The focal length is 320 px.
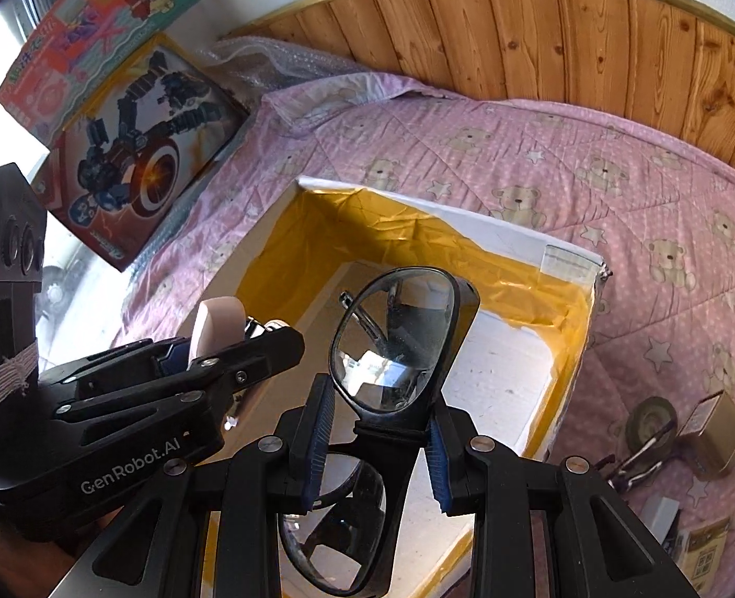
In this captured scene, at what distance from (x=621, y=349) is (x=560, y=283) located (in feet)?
0.39

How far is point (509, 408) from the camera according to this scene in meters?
0.21

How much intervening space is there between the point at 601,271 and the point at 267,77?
2.159ft

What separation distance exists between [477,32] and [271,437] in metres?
0.50

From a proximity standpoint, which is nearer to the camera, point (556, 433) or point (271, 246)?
point (556, 433)

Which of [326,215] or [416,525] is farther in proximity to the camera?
[326,215]

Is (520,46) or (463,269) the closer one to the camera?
(463,269)

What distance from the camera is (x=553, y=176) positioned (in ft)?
0.98

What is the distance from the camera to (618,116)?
28.4 cm

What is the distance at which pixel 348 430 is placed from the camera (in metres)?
0.25

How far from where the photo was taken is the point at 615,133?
29.4 cm

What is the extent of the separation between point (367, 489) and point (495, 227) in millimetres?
138

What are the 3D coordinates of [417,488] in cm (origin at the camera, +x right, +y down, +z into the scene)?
(3.7, 14.2, 21.0)

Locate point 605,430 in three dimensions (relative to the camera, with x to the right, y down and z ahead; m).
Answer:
(0.177, 0.098, 0.178)

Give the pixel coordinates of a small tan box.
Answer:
[716,429]

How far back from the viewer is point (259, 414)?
0.29 m

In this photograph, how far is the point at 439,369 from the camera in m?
0.11

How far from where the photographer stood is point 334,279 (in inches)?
12.65
